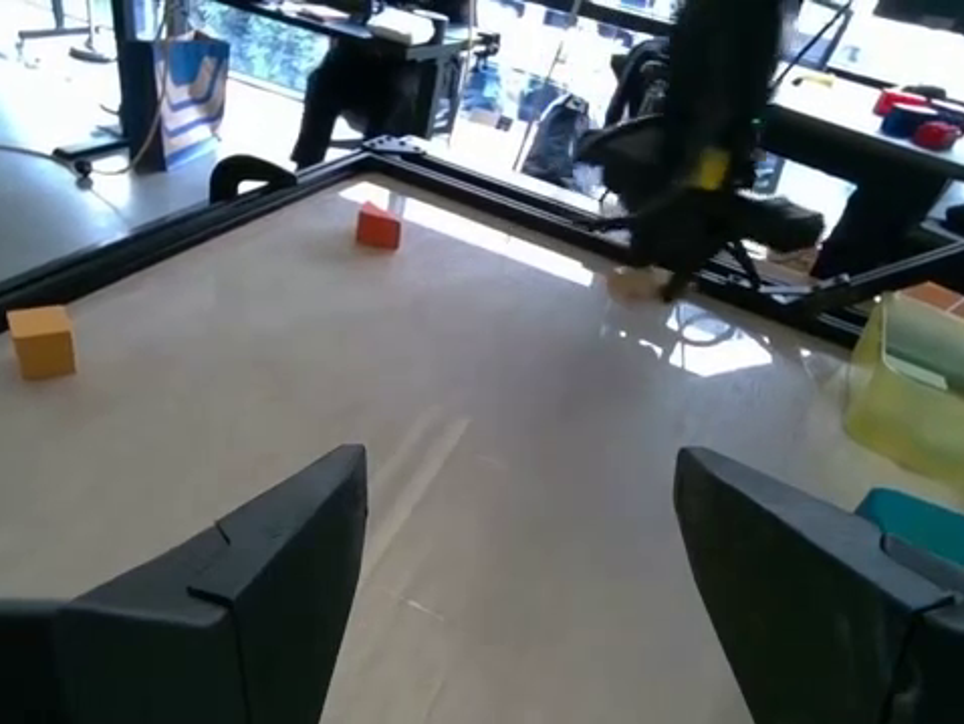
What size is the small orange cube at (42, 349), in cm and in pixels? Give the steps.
True size ≈ 4.1 cm
Opposite edges: (37, 310), (46, 378)
Size in the image = √((46 − 37)² + (378 − 310)²) = 69 px
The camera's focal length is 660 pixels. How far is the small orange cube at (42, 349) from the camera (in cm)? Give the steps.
Depth = focal length × true size ÷ size in the image = 660 × 4.1 ÷ 69 = 39.2 cm
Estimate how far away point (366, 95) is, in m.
2.374
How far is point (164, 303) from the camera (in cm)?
48.4
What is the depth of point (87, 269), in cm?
47.6
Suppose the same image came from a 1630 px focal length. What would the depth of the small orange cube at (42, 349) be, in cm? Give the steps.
Depth = focal length × true size ÷ size in the image = 1630 × 4.1 ÷ 69 = 96.9 cm
